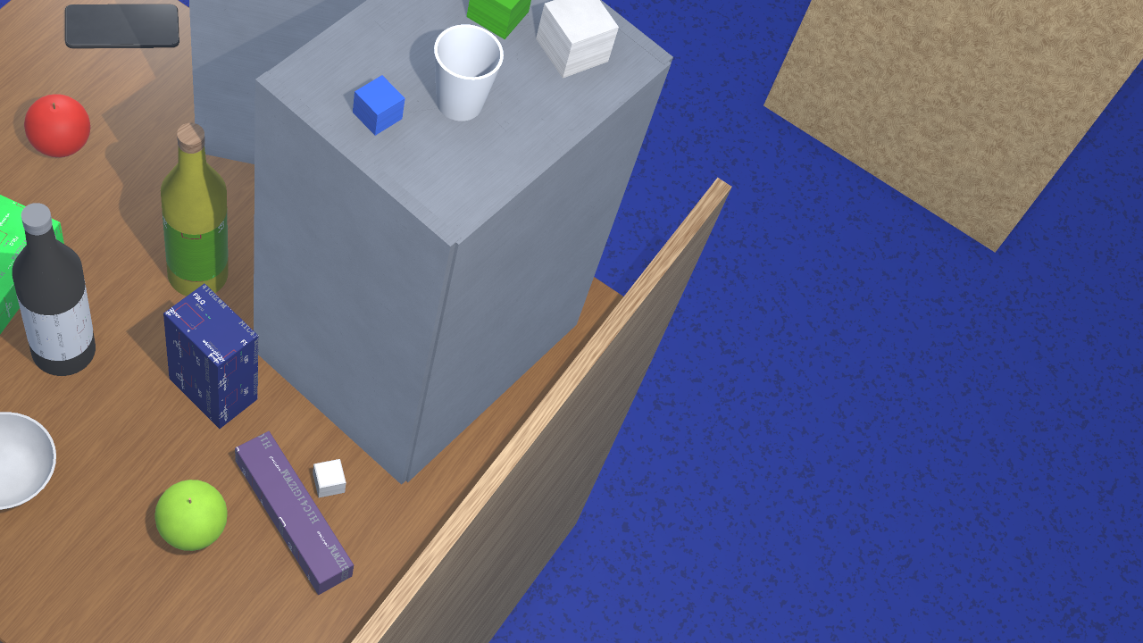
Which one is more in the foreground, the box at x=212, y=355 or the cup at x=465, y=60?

the cup

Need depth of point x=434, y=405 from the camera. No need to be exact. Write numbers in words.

one hundred eighty-one centimetres

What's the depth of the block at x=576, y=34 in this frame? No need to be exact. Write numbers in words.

one hundred fifty-seven centimetres

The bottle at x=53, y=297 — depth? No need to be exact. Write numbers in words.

one hundred seventy-nine centimetres

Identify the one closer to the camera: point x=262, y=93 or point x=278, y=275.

point x=262, y=93

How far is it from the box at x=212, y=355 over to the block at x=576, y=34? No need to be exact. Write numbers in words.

fifty-eight centimetres

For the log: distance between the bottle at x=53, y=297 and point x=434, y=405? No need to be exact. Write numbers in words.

forty-four centimetres

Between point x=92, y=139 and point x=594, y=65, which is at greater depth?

point x=92, y=139

